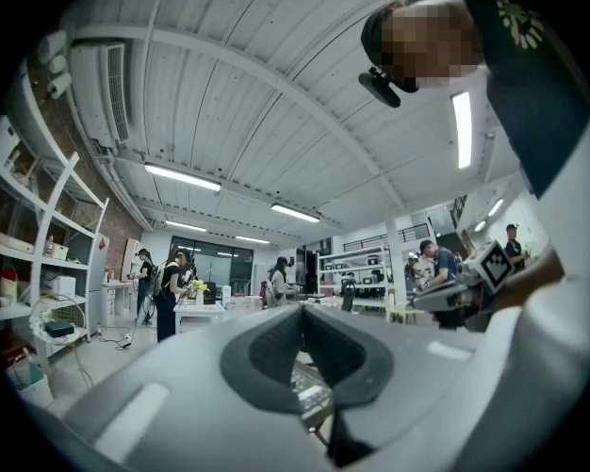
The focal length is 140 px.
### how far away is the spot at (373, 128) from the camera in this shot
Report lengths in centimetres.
138.4cm.

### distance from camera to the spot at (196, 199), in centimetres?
291.8cm.

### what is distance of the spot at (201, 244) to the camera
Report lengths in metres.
4.567m.

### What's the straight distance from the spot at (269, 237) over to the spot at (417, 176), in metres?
4.524m.

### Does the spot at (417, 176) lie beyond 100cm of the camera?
Yes.

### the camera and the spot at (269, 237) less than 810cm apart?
Yes.

